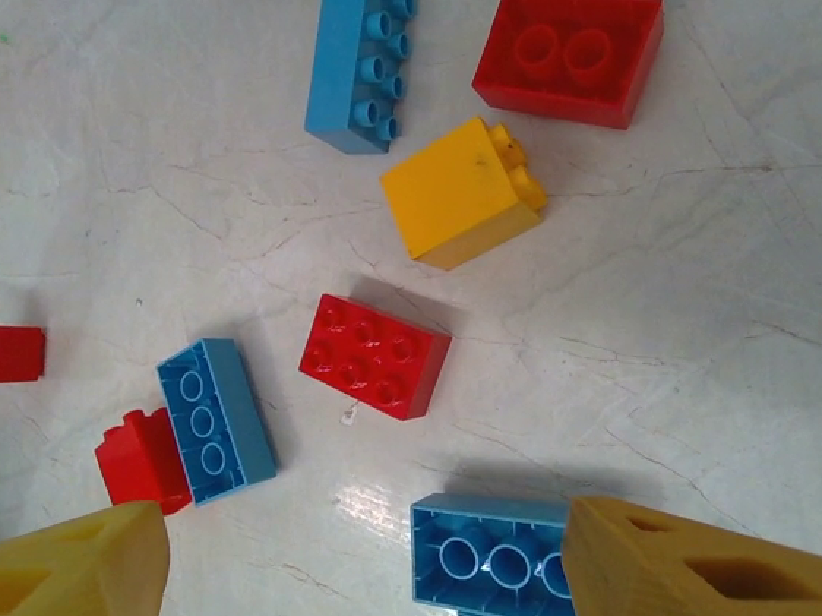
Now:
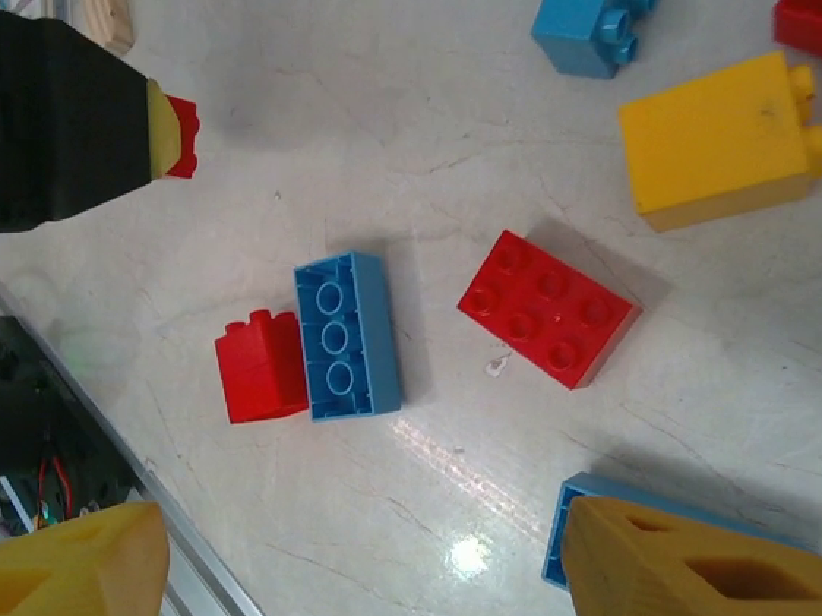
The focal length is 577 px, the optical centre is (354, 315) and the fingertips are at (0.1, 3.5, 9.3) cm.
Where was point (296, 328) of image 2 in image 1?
[168, 421]
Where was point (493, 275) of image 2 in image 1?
[321, 335]
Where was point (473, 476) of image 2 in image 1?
[350, 523]
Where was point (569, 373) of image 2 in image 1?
[398, 407]
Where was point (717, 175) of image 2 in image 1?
[459, 217]
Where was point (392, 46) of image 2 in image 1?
[213, 154]
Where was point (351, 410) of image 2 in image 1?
[229, 486]
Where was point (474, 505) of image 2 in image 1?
[357, 550]
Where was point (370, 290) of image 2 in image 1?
[227, 371]
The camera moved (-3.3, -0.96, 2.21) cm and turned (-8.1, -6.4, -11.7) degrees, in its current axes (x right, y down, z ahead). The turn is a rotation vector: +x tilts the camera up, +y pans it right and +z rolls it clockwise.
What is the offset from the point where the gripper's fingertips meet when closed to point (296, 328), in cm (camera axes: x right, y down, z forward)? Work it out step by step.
Same point in image 1: (168, 421)
Lens distortion: small
Corrected for the turn = (168, 421) rotated by (8.1, 6.4, 11.7) degrees = (230, 305)
Shift in x = 230 - 296 = -66 px
Pixels from centre = 230 - 354 = -124 px
Depth = (focal length · move right - pixels from centre · move ahead) / shift = (577 · (-3.3) - (-124) · 2.21) / (-66) = (-1904.1 - (-274.04)) / (-66) = -1630.06 / (-66) = 24.7 cm
Right of the camera = (x - centre x) · depth / focal length = (296 - 354) · 24.7 / 577 = -2.5 cm
Down from the camera = (y - centre y) · depth / focal length = (328 - 315) · 24.7 / 577 = 0.6 cm
Offset = (right, down, depth) - fingertips = (-2.5, 0.6, 24.7) - (0.1, 3.5, 9.3) = (-2.6, -2.9, 15.4) cm
Would closing now pinch that exact spot? no
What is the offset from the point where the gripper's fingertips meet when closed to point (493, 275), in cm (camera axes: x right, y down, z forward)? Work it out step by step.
Same point in image 1: (321, 335)
Lens distortion: small
Corrected for the turn = (321, 335) rotated by (8.1, 6.4, 11.7) degrees = (390, 253)
Shift in x = 390 - 493 = -103 px
Pixels from centre = 390 - 354 = 36 px
Depth = (focal length · move right - pixels from centre · move ahead) / shift = (577 · (-3.3) - 36 · 2.21) / (-103) = (-1904.1 - 79.56) / (-103) = -1983.66 / (-103) = 19.3 cm
Right of the camera = (x - centre x) · depth / focal length = (493 - 354) · 19.3 / 577 = 4.6 cm
Down from the camera = (y - centre y) · depth / focal length = (275 - 315) · 19.3 / 577 = -1.3 cm
Offset = (right, down, depth) - fingertips = (4.6, -1.3, 19.3) - (0.1, 3.5, 9.3) = (4.5, -4.8, 10.0) cm
Would closing now pinch that exact spot? no
